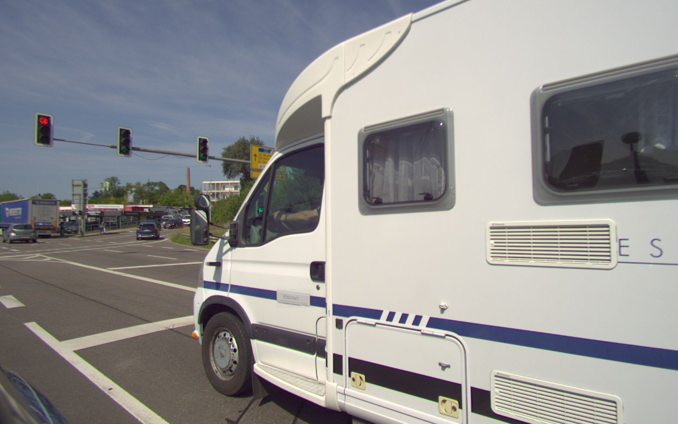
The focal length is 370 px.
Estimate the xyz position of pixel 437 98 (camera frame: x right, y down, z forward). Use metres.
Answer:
(0.48, -0.54, 1.84)

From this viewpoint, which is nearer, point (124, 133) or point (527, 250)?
point (527, 250)

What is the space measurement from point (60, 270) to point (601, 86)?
1462 cm

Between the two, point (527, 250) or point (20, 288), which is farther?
point (20, 288)

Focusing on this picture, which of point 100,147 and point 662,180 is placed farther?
point 100,147

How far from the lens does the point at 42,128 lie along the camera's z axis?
15.8 m

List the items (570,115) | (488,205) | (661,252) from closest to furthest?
(661,252) < (570,115) < (488,205)

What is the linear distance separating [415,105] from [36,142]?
754 inches

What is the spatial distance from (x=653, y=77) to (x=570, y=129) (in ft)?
1.01

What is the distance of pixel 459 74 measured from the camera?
1.76 meters

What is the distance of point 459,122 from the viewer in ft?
5.82

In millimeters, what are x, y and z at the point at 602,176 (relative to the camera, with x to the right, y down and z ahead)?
(1016, -134, 1451)

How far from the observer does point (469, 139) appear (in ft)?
5.72

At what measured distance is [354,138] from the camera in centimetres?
205

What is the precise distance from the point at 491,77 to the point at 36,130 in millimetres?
19512

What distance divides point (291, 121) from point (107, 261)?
1602 cm

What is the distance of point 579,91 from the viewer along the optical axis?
1.50 metres

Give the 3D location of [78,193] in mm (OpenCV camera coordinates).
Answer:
(-29675, -2075, 42497)

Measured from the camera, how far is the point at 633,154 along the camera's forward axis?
10.0 feet

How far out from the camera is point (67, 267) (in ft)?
42.7

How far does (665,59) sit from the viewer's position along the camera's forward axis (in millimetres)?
1341

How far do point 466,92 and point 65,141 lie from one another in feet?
64.5

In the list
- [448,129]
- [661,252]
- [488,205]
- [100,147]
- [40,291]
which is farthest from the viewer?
[100,147]
